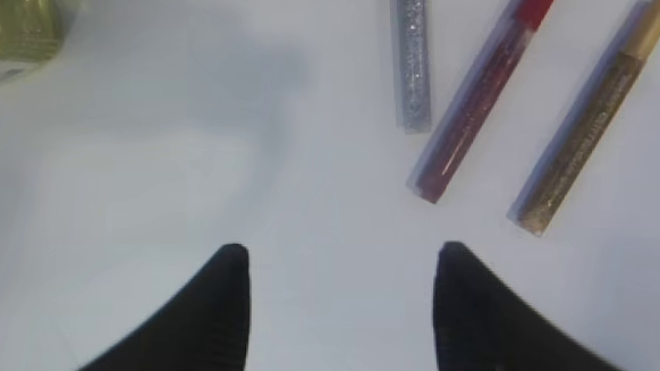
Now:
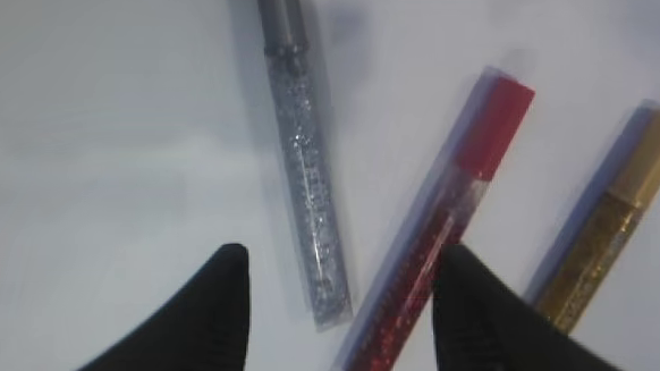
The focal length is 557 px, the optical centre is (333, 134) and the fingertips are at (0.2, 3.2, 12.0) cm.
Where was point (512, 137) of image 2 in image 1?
[553, 0]
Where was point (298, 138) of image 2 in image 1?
out of view
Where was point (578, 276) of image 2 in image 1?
[598, 108]
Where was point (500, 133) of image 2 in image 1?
out of view
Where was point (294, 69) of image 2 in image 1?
out of view
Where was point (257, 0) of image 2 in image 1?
out of view
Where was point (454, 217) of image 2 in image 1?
[510, 54]
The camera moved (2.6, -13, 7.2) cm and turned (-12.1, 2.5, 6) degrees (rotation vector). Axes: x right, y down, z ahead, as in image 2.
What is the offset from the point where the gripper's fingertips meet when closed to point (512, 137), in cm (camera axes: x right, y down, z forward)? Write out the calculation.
Match in image 1: (553, 0)
Lens distortion: small
Corrected for the turn = (553, 0) rotated by (12.1, -2.5, -6) degrees = (520, -153)
Shift in y = -153 - 137 = -290 px
Pixels from centre = -153 - 134 = -287 px
Depth = (focal length * move down - pixels from centre * move ahead) / shift = (557 * (-13) - (-287) * 7.2) / (-290) = (-7241 - (-2066.4)) / (-290) = -5174.6 / (-290) = 17.8 cm
Right of the camera = (x - centre x) * depth / focal length = (512 - 333) * 17.8 / 557 = 5.7 cm
Down from the camera = (y - centre y) * depth / focal length = (137 - 134) * 17.8 / 557 = 0.1 cm
From the fingertips = (right, down, depth) - fingertips = (5.7, 0.1, 17.8) - (0.2, 3.2, 12.0) = (5.5, -3.1, 5.8) cm
Between the fingers? no
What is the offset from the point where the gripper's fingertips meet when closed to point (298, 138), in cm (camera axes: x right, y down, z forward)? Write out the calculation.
Match in image 1: out of view, so can't triangulate
Estimated depth: about 17.7 cm
Right of the camera = (x - centre x) * depth / focal length = (298 - 333) * 17.7 / 557 = -1.1 cm
Down from the camera = (y - centre y) * depth / focal length = (138 - 134) * 17.7 / 557 = 0.1 cm
From the fingertips = (right, down, depth) - fingertips = (-1.1, 0.1, 17.7) - (0.2, 3.2, 12.0) = (-1.3, -3.1, 5.7) cm
Between the fingers? no
